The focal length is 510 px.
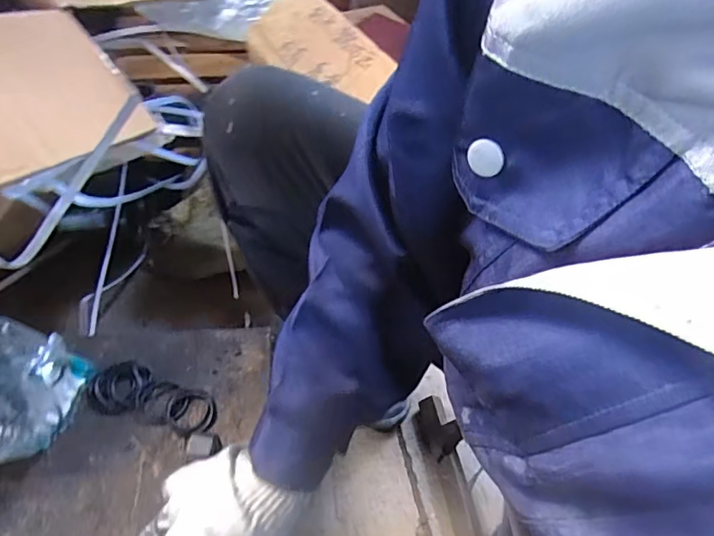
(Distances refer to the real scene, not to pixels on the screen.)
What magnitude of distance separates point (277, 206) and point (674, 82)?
341 mm

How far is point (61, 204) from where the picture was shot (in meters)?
0.551

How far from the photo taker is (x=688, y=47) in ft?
0.458

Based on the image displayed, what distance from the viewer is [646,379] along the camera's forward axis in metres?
0.169

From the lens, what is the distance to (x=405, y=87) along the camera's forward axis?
0.230 metres

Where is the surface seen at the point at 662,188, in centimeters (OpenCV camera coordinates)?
(9.8, -2.6, 16.4)

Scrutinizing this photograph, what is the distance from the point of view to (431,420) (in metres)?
0.739

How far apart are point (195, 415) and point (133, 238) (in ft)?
1.586

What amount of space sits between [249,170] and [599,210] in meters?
0.310

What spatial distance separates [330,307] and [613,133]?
22.2cm

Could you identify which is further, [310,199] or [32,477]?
[32,477]

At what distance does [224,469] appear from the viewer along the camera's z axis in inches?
15.44

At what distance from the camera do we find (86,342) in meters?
0.653

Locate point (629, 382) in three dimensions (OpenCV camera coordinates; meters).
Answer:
(0.092, 0.039, 0.173)

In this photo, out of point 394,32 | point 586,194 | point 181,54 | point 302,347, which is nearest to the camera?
point 586,194

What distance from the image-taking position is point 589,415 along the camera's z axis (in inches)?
7.31

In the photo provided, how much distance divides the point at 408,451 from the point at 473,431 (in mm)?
475

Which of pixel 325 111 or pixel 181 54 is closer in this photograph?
pixel 325 111

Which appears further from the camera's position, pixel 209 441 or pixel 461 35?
pixel 209 441

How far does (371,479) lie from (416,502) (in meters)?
0.066

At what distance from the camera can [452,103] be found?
8.82 inches

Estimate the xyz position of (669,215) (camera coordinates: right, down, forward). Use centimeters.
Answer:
(10.1, -1.7, 16.6)

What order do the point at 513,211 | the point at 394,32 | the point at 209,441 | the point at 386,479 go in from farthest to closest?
the point at 394,32 → the point at 386,479 → the point at 209,441 → the point at 513,211
